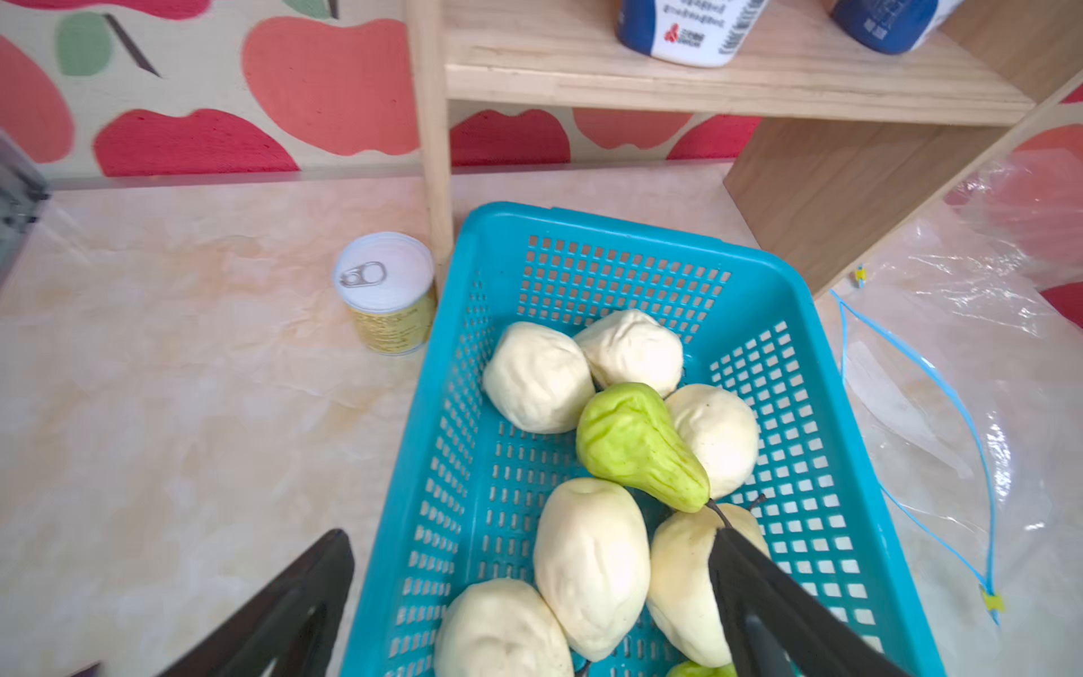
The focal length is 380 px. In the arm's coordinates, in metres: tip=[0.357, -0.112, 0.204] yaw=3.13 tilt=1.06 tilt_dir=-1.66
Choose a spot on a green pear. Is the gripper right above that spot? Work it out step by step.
Green pear: pixel (629, 445)
Spot straight below the gripper: (500, 576)
Offset right in the image ≈ 0.073 m
Offset up in the image ≈ 0.062 m
Image right, in the arm's axes = (cos(yaw), sin(yaw)) = (cos(3.13), sin(3.13)) = (-1.000, 0.012)
Image up, in the arm's axes = (-sin(yaw), cos(yaw)) = (-0.012, -1.000)
Move = offset right * image right + offset up * image up = 0.073 * (-1.000, 0.012) + 0.062 * (-0.012, -1.000) = (-0.074, -0.061) m
Target = tip + move = (0.357, -0.112) + (-0.074, -0.061) = (0.283, -0.173) m
Distance to move = sqrt((-0.074)^2 + (-0.061)^2) = 0.096 m
Lined up (within 0.02 m)? 0.096 >= 0.02, so no
